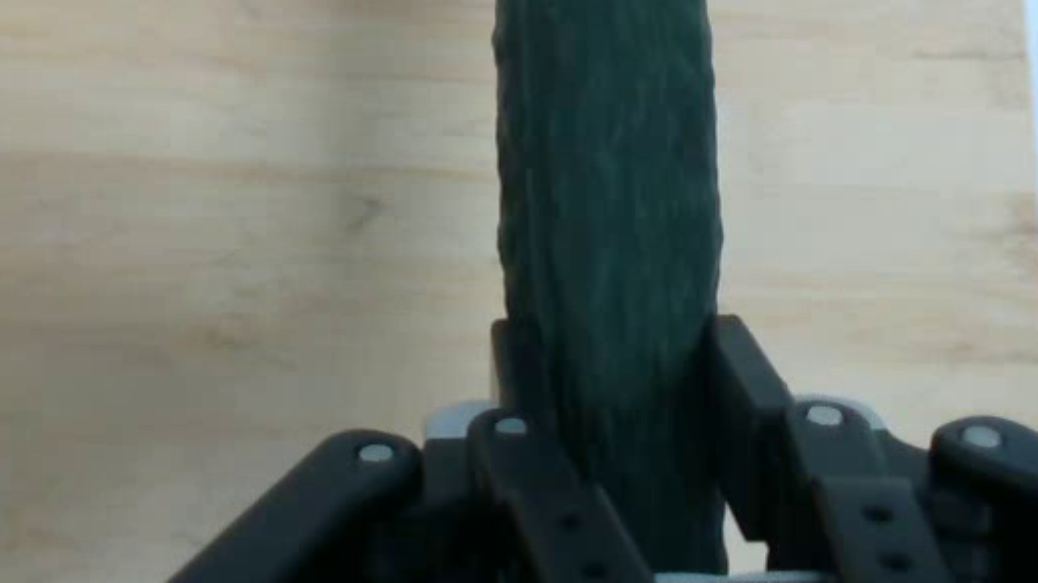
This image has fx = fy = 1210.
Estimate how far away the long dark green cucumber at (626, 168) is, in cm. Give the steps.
True size ~ 3.3 cm
Edges: (501, 172), (714, 166)
Size in the image = sqrt((714 - 501)**2 + (172 - 166)**2) = 213 px
Depth = focal length * true size / size in the image = 1210 * 3.3 / 213 = 18.7 cm
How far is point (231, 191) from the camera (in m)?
0.293
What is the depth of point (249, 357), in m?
0.286
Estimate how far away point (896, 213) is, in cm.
31.8
